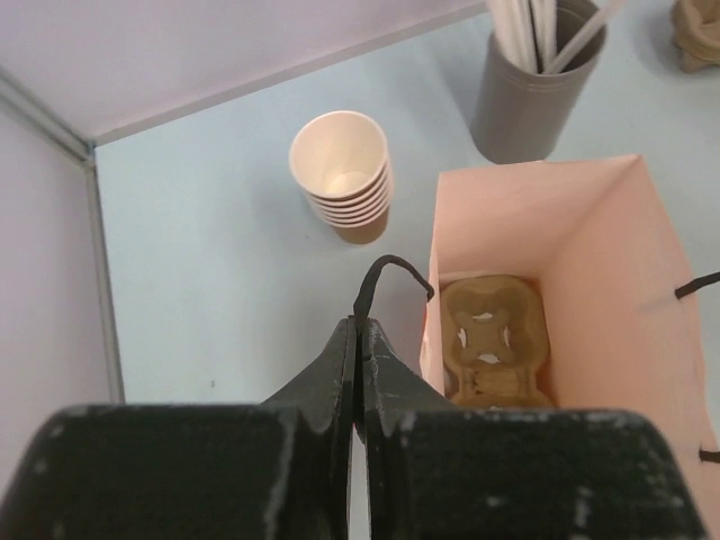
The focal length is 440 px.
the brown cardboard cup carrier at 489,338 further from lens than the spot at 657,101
No
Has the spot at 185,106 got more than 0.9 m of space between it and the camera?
No
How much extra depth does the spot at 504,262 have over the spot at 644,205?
0.138 m
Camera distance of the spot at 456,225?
0.318 m
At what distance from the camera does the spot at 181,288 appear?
0.537 m
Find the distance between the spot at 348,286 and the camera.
0.513 m
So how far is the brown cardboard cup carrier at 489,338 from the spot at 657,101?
0.388 m
